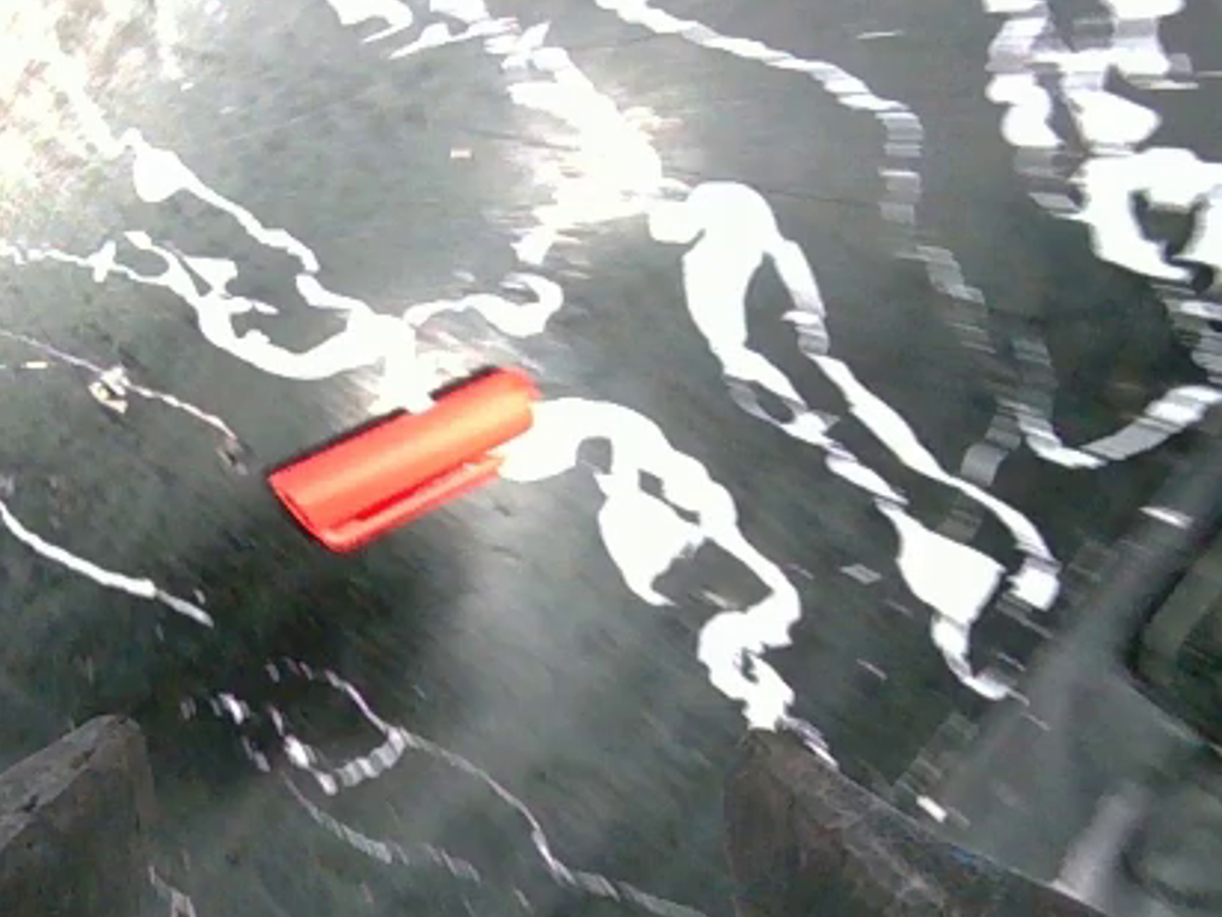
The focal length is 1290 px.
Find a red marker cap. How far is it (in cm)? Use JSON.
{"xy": [384, 476], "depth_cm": 20.2}
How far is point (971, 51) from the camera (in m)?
0.22
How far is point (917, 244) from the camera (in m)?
0.22
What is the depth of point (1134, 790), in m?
0.26
